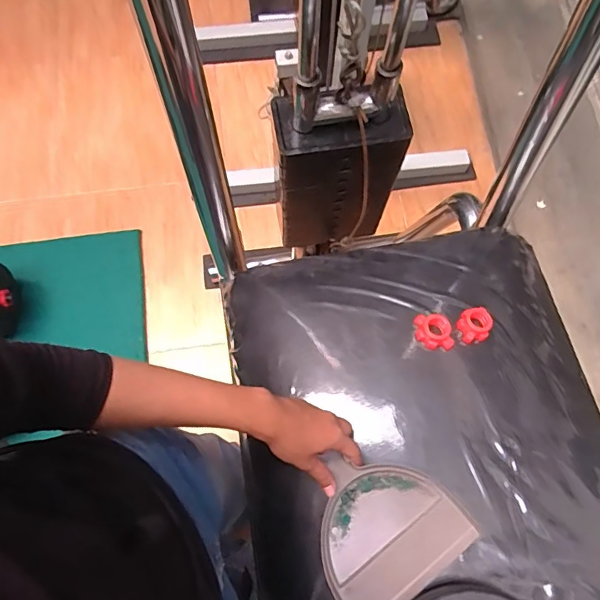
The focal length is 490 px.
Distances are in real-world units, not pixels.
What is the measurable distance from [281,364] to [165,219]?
84.2cm

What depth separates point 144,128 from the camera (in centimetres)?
147.8

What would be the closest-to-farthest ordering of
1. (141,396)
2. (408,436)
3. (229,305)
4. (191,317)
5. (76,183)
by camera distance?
(141,396) < (408,436) < (229,305) < (191,317) < (76,183)

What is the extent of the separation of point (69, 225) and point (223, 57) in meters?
0.692

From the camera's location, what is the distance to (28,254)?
130.7 centimetres

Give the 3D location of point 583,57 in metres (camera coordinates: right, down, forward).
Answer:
(0.311, -0.267, 0.534)

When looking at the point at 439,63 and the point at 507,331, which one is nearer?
the point at 507,331

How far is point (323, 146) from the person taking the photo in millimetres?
743

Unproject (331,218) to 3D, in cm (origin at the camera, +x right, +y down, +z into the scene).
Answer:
(6.4, -16.2, 97.0)

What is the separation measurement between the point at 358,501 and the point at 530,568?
19.0 cm

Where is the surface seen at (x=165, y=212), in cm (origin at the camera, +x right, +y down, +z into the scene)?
(-37.3, -24.2, 134.4)

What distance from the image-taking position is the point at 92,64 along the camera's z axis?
143.6 centimetres

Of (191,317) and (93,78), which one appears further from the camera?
(93,78)

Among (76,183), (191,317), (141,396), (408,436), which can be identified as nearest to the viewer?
(141,396)

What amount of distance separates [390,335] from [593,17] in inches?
15.77

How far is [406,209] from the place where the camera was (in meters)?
1.422

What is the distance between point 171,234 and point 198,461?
3.014 ft

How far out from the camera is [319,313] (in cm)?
64.8

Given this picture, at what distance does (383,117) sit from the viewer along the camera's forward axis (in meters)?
0.741

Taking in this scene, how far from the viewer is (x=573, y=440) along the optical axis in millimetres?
583

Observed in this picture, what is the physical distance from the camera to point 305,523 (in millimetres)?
558

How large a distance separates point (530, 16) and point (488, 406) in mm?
1487

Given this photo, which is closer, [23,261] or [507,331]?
[507,331]
